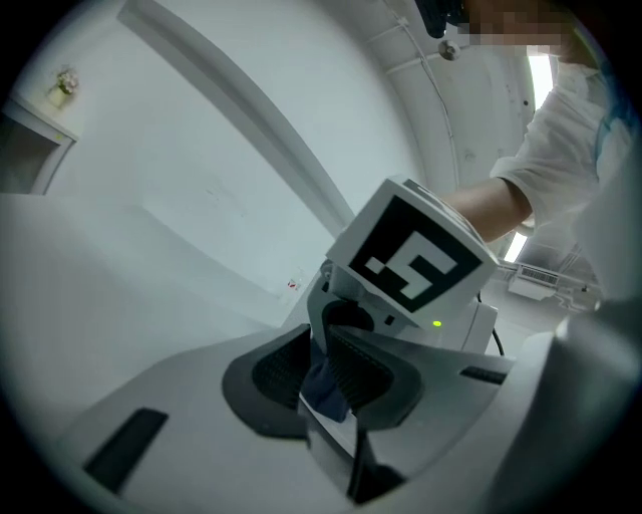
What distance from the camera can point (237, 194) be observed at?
66.3 centimetres

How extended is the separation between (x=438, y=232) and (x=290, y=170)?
35.31 inches

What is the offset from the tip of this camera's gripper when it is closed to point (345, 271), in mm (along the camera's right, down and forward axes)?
(13, -40, 14)

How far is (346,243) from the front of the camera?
110 mm

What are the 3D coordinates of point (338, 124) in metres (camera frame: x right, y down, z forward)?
(0.113, -0.801, 0.760)

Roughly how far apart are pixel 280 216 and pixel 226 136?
508mm

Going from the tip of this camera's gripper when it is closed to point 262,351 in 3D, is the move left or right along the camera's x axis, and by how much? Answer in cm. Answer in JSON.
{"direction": "left", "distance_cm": 3.1}

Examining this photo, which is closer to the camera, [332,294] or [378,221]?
[378,221]

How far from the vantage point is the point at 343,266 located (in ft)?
0.39

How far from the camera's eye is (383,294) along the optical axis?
110mm

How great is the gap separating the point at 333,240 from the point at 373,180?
22.12 inches

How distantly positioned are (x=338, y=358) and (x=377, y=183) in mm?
1273

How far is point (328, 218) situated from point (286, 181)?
384mm

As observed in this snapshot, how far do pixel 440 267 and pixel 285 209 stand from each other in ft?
2.79

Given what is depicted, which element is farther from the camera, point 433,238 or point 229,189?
point 229,189

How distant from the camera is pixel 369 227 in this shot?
3.93 inches

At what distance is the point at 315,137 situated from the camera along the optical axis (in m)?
0.69

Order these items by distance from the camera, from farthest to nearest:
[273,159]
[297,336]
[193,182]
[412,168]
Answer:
[412,168], [273,159], [193,182], [297,336]

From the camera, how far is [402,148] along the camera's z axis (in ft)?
4.19

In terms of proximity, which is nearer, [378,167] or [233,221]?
[233,221]

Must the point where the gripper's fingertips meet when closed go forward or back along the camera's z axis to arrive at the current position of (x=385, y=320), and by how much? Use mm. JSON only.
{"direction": "forward", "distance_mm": 32}

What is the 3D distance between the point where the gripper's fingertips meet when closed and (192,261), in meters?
0.62

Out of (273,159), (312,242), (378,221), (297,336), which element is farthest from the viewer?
(312,242)

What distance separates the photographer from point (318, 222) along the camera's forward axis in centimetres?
99.8

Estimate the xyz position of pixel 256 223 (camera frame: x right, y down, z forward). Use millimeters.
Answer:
(-337, -167, 756)

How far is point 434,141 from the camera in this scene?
1.36 meters

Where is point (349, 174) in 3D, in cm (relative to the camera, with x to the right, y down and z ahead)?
(18.8, -51.7, 89.1)
